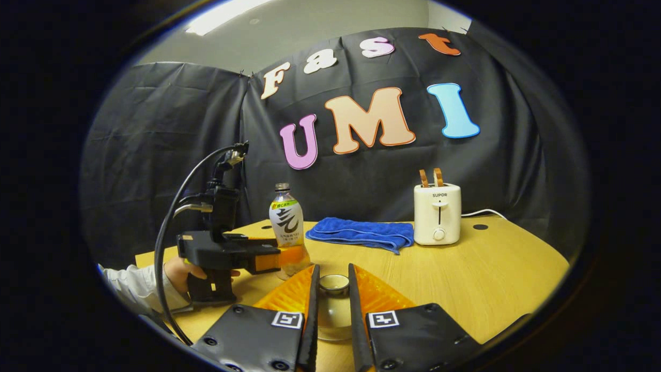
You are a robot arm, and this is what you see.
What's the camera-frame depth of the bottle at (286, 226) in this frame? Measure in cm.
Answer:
Roughly 27.0 cm from the viewpoint.
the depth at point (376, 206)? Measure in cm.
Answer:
Around 73.3 cm.
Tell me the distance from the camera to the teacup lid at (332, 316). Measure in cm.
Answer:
Estimated at 8.3 cm.
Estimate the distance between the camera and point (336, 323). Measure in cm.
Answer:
About 7.5 cm.
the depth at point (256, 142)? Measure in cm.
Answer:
Roughly 103.4 cm from the viewpoint.
